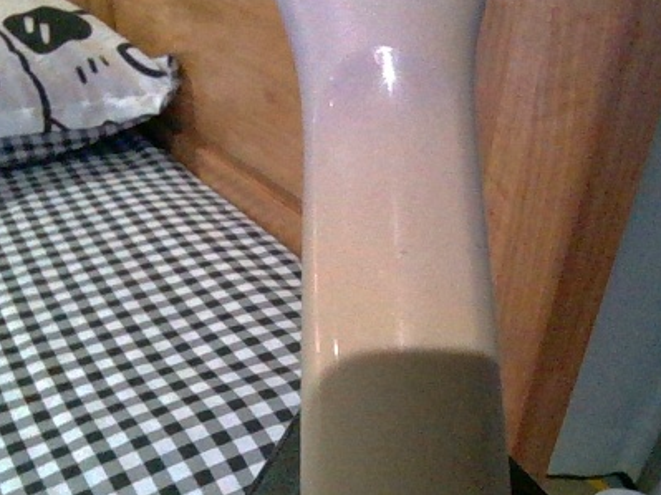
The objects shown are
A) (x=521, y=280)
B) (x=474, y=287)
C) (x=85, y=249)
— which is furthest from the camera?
(x=85, y=249)

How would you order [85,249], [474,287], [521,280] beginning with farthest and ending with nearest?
[85,249]
[521,280]
[474,287]

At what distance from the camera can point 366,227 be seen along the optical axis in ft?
0.259

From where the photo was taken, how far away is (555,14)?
0.341 m

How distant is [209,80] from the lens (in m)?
0.689

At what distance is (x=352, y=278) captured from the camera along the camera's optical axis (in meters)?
0.077

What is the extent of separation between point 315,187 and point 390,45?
0.85 inches

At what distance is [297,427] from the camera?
0.092 m

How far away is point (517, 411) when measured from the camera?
448mm

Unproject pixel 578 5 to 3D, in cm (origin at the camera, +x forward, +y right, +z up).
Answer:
(33.1, 12.3, 11.9)

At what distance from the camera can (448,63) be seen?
90mm

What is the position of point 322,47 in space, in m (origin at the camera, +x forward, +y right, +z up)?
(0.093, -0.001, 0.028)

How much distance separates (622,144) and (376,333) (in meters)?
0.340

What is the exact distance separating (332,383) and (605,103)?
1.042 feet

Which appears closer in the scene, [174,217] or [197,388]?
[197,388]

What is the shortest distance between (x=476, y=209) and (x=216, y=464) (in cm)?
34.8

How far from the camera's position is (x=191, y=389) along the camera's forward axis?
1.455 ft

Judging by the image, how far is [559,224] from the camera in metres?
0.378

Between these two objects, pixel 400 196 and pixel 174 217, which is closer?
pixel 400 196

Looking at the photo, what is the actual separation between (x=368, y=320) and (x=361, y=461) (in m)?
0.015

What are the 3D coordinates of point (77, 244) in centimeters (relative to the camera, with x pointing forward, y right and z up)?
(61.6, -23.7, 0.3)

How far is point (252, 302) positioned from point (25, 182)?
36.0 cm

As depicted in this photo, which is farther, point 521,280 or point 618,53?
point 521,280
